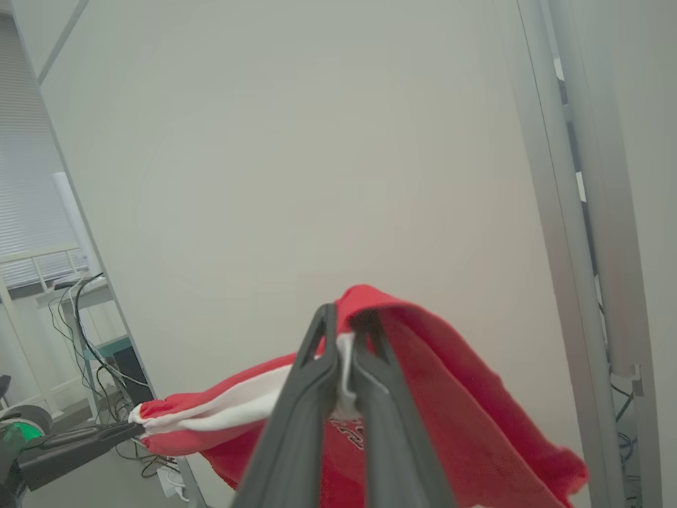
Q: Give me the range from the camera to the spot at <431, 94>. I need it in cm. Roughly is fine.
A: About 32 centimetres.
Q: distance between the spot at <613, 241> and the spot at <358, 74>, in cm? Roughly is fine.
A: About 27 centimetres.
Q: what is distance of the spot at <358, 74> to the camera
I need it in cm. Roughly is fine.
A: About 35 centimetres.
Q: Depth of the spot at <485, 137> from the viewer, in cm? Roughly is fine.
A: About 30 centimetres.
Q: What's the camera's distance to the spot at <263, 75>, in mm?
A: About 415 millimetres.
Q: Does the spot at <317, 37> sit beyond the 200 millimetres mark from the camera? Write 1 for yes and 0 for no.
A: 1
